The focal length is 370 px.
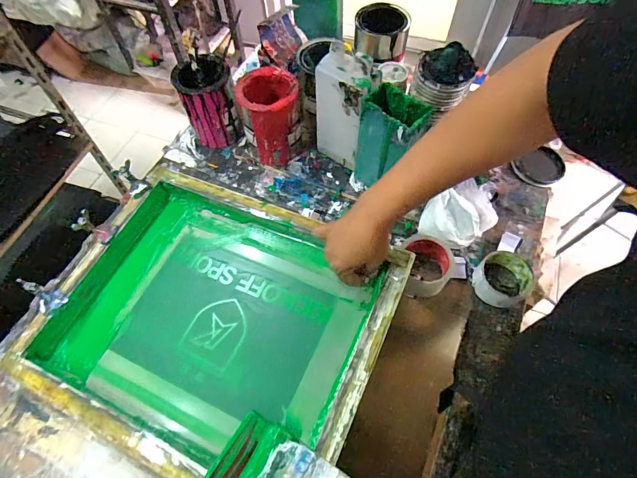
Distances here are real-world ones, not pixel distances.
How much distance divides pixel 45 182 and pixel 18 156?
0.11m

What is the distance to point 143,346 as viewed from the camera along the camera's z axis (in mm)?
566

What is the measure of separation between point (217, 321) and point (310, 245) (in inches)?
7.61

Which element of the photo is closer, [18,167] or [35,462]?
[35,462]

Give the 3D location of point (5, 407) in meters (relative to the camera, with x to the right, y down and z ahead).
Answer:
(-0.475, 0.256, 0.556)

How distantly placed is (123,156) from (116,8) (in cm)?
71.1

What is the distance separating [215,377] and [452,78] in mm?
634

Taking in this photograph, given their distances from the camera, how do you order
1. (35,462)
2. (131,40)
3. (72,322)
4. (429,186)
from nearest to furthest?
1. (429,186)
2. (35,462)
3. (72,322)
4. (131,40)

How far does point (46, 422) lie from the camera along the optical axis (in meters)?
0.55

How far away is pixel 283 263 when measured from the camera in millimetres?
614

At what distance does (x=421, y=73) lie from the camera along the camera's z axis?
0.66m

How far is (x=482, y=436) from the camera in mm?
504

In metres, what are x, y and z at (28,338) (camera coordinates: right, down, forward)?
(-0.436, 0.149, 0.551)

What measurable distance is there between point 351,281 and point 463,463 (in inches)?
11.32

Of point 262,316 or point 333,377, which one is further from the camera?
point 262,316

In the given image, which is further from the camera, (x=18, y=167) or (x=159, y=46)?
(x=159, y=46)

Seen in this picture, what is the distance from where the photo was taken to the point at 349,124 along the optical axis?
62.8cm

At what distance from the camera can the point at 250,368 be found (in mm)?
547

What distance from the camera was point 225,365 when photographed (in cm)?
55.1

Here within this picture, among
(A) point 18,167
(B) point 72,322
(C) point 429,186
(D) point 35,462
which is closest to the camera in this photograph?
(C) point 429,186

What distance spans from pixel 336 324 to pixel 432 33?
2287 mm

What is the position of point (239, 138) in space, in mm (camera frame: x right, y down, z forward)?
(-164, -208, 762)

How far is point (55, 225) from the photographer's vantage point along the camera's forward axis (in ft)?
4.36
